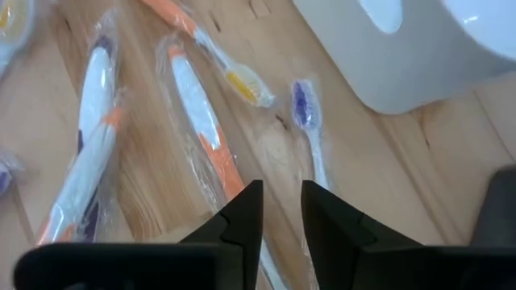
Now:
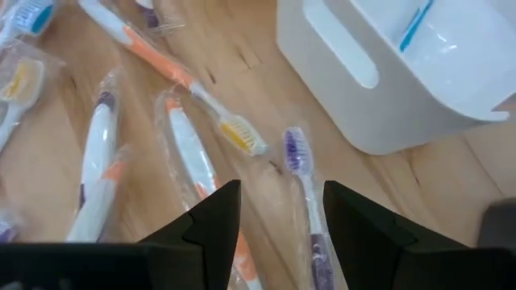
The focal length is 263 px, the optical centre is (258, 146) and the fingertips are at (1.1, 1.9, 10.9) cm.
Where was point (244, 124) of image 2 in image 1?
[250, 74]
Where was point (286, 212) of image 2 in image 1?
[291, 169]
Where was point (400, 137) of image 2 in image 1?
[415, 93]
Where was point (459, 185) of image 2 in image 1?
[470, 149]
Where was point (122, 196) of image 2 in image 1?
[121, 144]
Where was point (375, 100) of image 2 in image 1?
[394, 47]
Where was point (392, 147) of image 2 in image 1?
[404, 105]
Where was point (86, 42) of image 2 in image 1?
out of view
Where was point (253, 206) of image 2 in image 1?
[258, 162]
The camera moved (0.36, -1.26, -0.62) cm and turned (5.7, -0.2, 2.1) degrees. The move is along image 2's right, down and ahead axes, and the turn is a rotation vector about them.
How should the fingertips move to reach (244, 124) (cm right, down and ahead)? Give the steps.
Match in image 1: (250, 74)
Lens distortion: small
Corrected for the turn = (250, 74) rotated by (-5.7, 0.2, -2.1) degrees = (249, 102)
Disparity in y = 102 - 124 = -22 px
Pixels from centre = 102 - 146 = -44 px
Depth = (focal length * move down - pixels from centre * move ahead) / disparity = (263 * (-1.26) - (-44) * (-0.62)) / (-22) = (-331.38 - 27.28) / (-22) = -358.66 / (-22) = 16.3 cm
Right of the camera = (x - centre x) * depth / focal length = (244 - 258) * 16.3 / 263 = -0.9 cm
Down from the camera = (y - centre y) * depth / focal length = (124 - 146) * 16.3 / 263 = -1.4 cm
From the fingertips = (right, down, depth) - fingertips = (-0.9, -1.4, 16.3) - (1.1, 1.9, 10.9) = (-2.0, -3.3, 5.4) cm
Is that point where the fingertips would close? no
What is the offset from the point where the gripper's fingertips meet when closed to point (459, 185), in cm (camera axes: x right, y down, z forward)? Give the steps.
Match in image 1: (470, 149)
Lens distortion: small
Corrected for the turn = (470, 149) rotated by (-5.7, 0.2, -2.1) degrees = (473, 167)
Disparity in y = 167 - 185 = -18 px
Pixels from centre = 167 - 146 = 21 px
Depth = (focal length * move down - pixels from centre * move ahead) / disparity = (263 * (-1.26) - 21 * (-0.62)) / (-18) = (-331.38 - (-13.02)) / (-18) = -318.36 / (-18) = 17.7 cm
Right of the camera: about 13.8 cm
Down from the camera: about 2.7 cm
From the fingertips = (right, down, depth) - fingertips = (13.8, 2.7, 17.7) - (1.1, 1.9, 10.9) = (12.7, 0.8, 6.8) cm
Is that point where the fingertips would close? no
